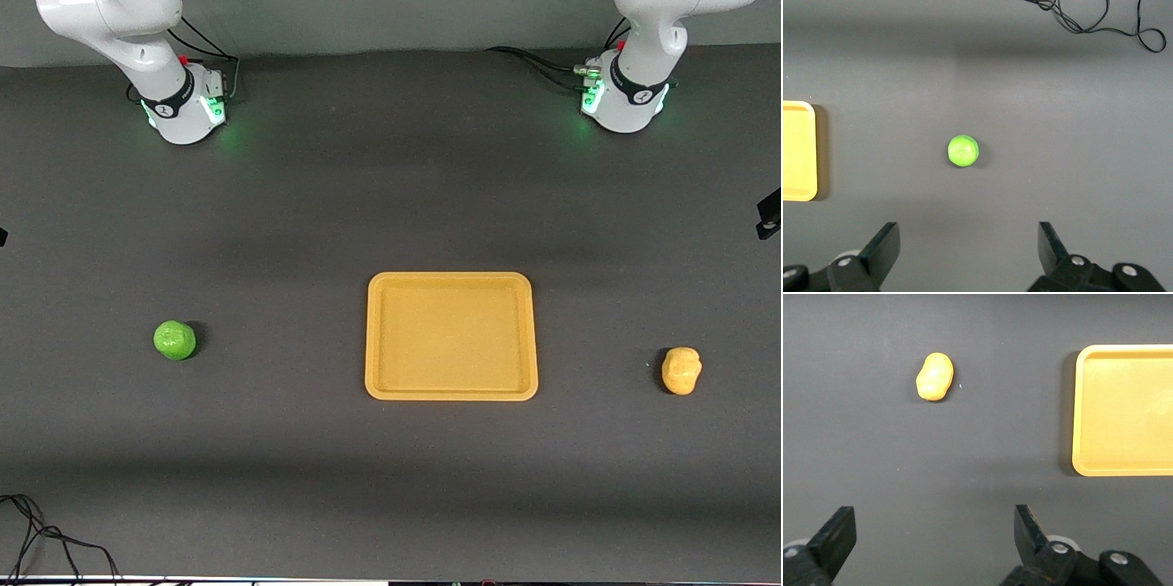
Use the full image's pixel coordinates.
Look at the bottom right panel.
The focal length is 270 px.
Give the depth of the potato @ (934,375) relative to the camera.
51.4 cm.
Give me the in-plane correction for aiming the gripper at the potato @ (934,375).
2.4 cm left, 11.6 cm up.
